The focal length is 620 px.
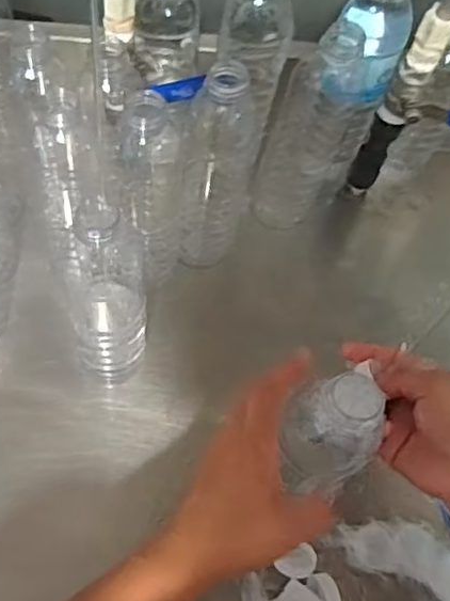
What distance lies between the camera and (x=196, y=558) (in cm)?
35.4

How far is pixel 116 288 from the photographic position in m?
0.499

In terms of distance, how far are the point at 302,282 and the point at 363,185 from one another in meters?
0.183

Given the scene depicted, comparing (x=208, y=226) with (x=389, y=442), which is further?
(x=208, y=226)

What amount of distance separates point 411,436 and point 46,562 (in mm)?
287

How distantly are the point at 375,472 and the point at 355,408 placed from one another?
0.215m

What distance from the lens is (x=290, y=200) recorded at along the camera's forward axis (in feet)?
2.096

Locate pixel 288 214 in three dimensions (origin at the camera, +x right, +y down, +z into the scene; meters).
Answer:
(0.057, -0.083, 0.645)

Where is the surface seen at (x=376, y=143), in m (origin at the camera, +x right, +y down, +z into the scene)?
(0.137, -0.145, 0.637)

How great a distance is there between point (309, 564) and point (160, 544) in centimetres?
16.0

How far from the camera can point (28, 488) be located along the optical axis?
474mm

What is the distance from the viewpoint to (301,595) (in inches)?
17.94

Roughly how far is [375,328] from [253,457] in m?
0.345

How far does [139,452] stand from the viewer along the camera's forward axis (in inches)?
20.28

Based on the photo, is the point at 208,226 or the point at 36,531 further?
the point at 208,226

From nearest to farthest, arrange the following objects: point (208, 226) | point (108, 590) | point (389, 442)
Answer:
point (108, 590) → point (389, 442) → point (208, 226)

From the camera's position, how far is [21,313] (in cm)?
64.2

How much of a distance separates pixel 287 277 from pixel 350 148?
0.657ft

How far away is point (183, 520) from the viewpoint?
37.5 cm

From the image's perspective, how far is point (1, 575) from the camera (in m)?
0.441

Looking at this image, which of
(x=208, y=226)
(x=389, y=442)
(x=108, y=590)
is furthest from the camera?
(x=208, y=226)

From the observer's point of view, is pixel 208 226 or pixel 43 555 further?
pixel 208 226

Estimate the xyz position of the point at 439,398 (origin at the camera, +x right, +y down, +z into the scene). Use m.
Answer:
(0.133, 0.066, 0.424)
